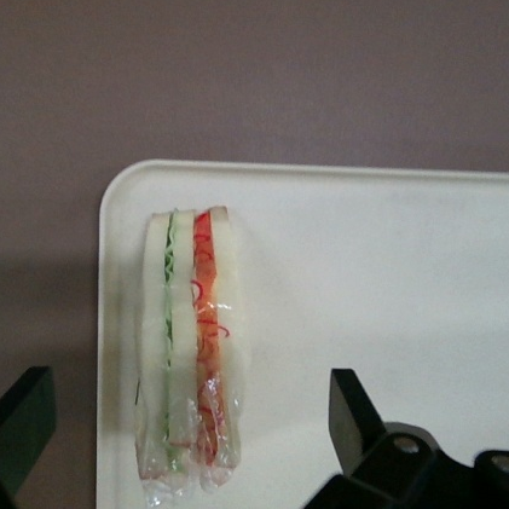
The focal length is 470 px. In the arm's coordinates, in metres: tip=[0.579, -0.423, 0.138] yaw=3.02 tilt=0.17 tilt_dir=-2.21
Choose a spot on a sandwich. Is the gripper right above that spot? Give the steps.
Sandwich: at (189, 346)
Going straight down, the gripper lands at: (193, 326)
Gap right in the image ≈ -0.002 m
Gap up in the image ≈ -0.008 m
Image right, in the arm's axes = (cos(yaw), sin(yaw)) = (cos(3.02), sin(3.02)) = (-0.993, 0.121)
Image up, in the arm's axes = (-sin(yaw), cos(yaw)) = (-0.121, -0.993)
Move = gap right × image right + gap up × image up = -0.002 × (-0.993, 0.121) + (-0.008) × (-0.121, -0.993) = (0.003, 0.008) m
Goal = tip + move = (0.579, -0.423) + (0.003, 0.008) = (0.582, -0.415) m
Distance to move = √(0.003² + 0.008²) = 0.009 m
Lined up (within 0.02 m)? 0.009 < 0.02, so yes
